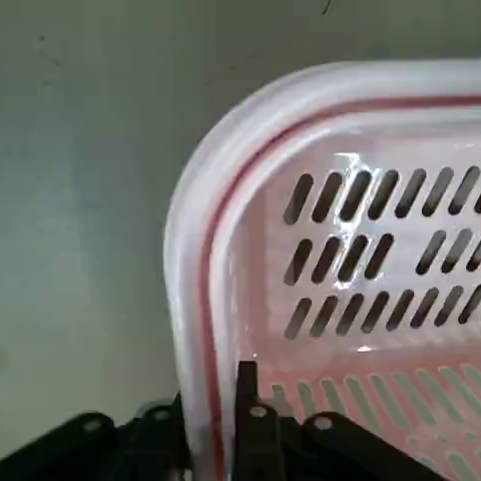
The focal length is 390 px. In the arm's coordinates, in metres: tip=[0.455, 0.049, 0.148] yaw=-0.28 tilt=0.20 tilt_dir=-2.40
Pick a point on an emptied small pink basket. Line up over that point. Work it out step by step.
Emptied small pink basket: at (367, 229)
Where the gripper would land: (225, 378)
Error right in the image ~ 0.074 m
Error up in the image ~ 0.033 m
Image right, in the arm's axes = (cos(yaw), sin(yaw)) = (cos(-0.28), sin(-0.28)) = (0.961, -0.276)
Image up, in the arm's axes = (-sin(yaw), cos(yaw)) = (0.276, 0.961)
Move = error right * image right + error up * image up = 0.074 * (0.961, -0.276) + 0.033 * (0.276, 0.961) = (0.080, 0.011) m
Target = tip + move = (0.455, 0.049) + (0.080, 0.011) = (0.535, 0.060) m
Length of the move = sqrt(0.080**2 + 0.011**2) = 0.081 m
Already lined up (within 0.02 m)? 0.081 >= 0.02, so no
